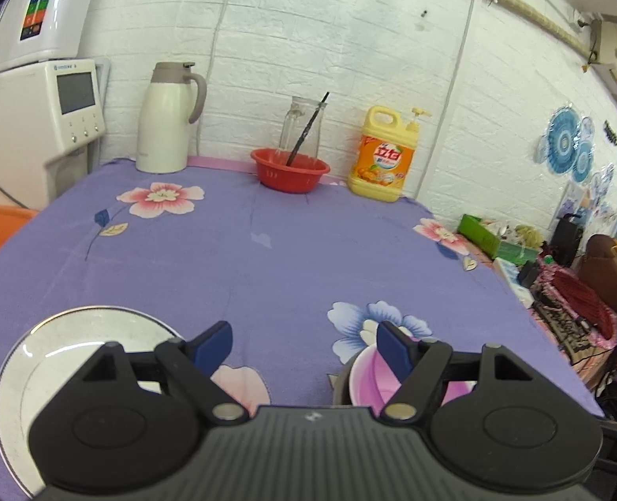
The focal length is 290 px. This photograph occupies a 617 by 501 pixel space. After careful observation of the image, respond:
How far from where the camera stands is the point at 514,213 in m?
0.997

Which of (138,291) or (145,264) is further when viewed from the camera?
(145,264)

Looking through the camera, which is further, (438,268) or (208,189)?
(208,189)

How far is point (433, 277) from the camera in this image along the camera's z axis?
17.84 inches

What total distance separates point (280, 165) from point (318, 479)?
23.21 inches

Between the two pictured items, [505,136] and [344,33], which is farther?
[505,136]

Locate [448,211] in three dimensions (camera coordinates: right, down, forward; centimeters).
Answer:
(48.8, -13.9, 94.1)

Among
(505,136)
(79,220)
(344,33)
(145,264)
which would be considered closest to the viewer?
(145,264)

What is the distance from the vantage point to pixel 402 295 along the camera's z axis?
392mm

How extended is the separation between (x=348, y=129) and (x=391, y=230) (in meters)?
0.345

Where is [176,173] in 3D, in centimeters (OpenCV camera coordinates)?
(-30.5, -17.8, 61.5)

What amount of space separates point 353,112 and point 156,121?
0.502 m

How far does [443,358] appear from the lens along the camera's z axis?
8.4cm

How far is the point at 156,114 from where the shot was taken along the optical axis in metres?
0.528

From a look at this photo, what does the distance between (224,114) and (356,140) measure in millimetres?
363

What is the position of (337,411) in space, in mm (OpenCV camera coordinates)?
(6, 37, 60)

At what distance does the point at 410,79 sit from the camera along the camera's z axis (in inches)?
27.36

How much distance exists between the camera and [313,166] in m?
0.660

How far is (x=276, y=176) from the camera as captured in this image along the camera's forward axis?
612 millimetres

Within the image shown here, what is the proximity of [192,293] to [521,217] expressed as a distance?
127.0 cm

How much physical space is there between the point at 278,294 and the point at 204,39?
0.666 metres

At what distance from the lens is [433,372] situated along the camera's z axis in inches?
2.99

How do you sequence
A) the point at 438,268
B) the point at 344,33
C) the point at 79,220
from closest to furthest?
the point at 79,220
the point at 438,268
the point at 344,33
